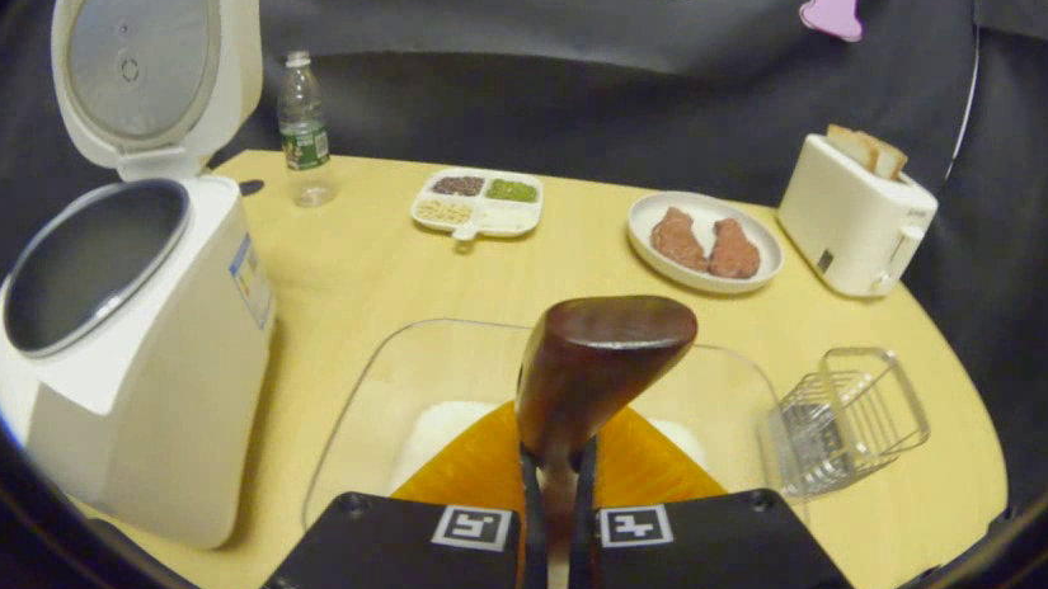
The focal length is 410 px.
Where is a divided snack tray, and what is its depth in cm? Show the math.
Location: (451, 207)
Edges: (414, 199), (542, 211)
Size in pixels = √((542 - 414)² + (211 - 199)²) = 129 px
Physical size ≈ 17.4 cm
Distance from the camera = focal length × physical size / size in pixels = 410 × 17.4 / 129 = 55.3 cm
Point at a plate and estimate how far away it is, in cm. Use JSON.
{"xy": [705, 211], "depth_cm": 56.2}
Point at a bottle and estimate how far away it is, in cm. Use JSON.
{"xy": [305, 137], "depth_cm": 43.3}
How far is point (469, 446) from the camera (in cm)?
10.5
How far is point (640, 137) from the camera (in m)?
0.73
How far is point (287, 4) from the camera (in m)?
0.54
